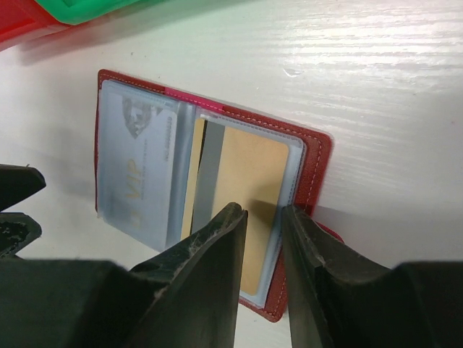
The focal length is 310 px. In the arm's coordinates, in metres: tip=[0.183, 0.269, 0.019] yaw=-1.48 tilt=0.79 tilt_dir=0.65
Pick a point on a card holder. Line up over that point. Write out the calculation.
Card holder: at (247, 159)
Spot straight below the gripper: (271, 206)
Offset right in the image ≈ -0.014 m
Offset up in the image ≈ 0.022 m
Image right, in the arm's axes = (cos(yaw), sin(yaw)) = (cos(-1.48), sin(-1.48)) = (0.091, -0.996)
Image up, in the arm's axes = (-sin(yaw), cos(yaw)) = (0.996, 0.091)
Move = offset right * image right + offset up * image up = -0.014 * (0.091, -0.996) + 0.022 * (0.996, 0.091) = (0.021, 0.016) m
Goal = tip + move = (0.183, 0.269) + (0.021, 0.016) = (0.204, 0.285) m
Distance to move = sqrt(0.021^2 + 0.016^2) = 0.026 m
Lined up already (within 0.02 m)? 0.026 >= 0.02, so no
